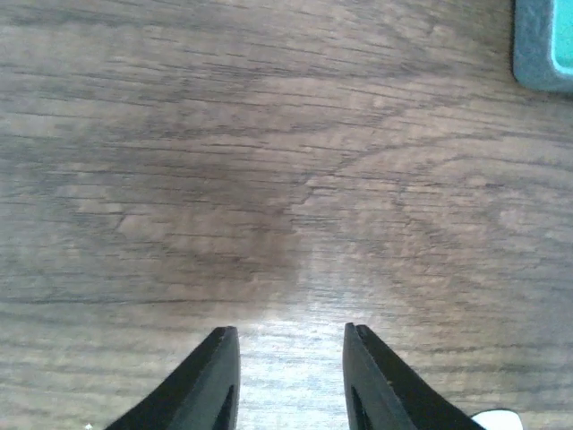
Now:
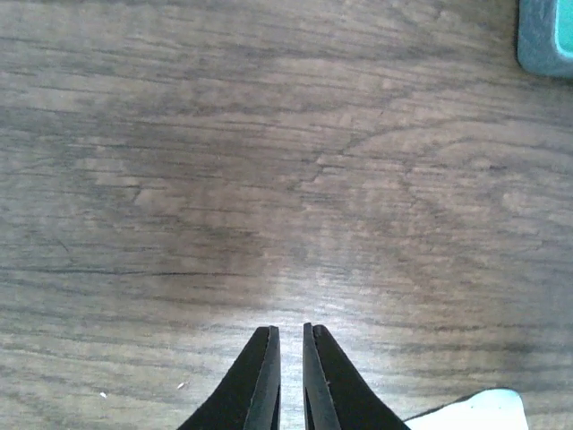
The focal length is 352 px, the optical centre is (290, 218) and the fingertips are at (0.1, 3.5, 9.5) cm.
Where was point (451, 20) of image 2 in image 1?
[445, 35]
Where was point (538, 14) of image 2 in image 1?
[534, 29]
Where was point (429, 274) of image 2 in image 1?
[424, 295]
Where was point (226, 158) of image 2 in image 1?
[213, 181]
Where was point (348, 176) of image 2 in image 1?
[340, 197]
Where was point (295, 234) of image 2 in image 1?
[285, 258]
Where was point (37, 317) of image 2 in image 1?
[18, 350]
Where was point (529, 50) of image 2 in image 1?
[525, 65]
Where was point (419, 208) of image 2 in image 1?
[413, 228]
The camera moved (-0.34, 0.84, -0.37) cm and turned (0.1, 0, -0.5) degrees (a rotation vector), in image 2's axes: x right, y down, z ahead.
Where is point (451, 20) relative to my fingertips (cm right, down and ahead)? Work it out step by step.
In image 1: (445, 35)
Lens distortion: small
With the camera's turn undone = (445, 35) rotated by (-0.1, 0, 0.5) degrees = (446, 37)
Disparity in y = 37 - 20 = 17 px
Pixels from centre = 37 - 218 = -181 px
Depth = (focal length * move down - pixels from centre * move ahead) / disparity = (352 * 0.84 - (-181) * (-0.37)) / 17 = (295.68 - 66.97) / 17 = 228.71 / 17 = 13.5 cm
Right of the camera: about 6.3 cm
Down from the camera: about -7.7 cm
From the fingertips = (right, down, depth) - fingertips = (6.3, -7.7, 13.5) - (0.1, 3.5, 9.5) = (6.2, -11.2, 4.0) cm
Would the fingertips close on that exact spot? no
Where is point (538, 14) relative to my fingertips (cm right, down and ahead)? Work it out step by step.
In image 1: (534, 29)
Lens distortion: small
With the camera's turn undone = (534, 29) rotated by (-0.1, 0, 0.5) degrees = (535, 32)
Disparity in y = 32 - 14 = 18 px
Pixels from centre = 32 - 218 = -186 px
Depth = (focal length * move down - pixels from centre * move ahead) / disparity = (352 * 0.84 - (-186) * (-0.37)) / 18 = (295.68 - 68.82) / 18 = 226.86 / 18 = 12.6 cm
Right of the camera: about 9.0 cm
Down from the camera: about -7.4 cm
From the fingertips = (right, down, depth) - fingertips = (9.0, -7.4, 12.6) - (0.1, 3.5, 9.5) = (8.9, -10.9, 3.1) cm
Would the fingertips close on that exact spot? no
